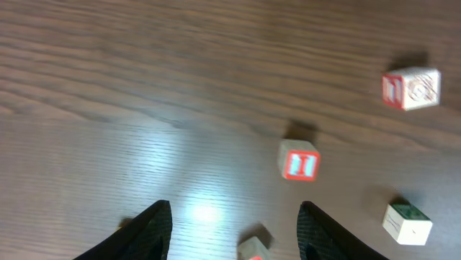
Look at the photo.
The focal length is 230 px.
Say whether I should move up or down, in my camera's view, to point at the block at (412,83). up
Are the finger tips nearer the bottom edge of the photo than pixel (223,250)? no
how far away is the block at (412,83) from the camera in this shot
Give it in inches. 7.9 inches
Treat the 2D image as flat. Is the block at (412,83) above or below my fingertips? above
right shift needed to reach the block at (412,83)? yes
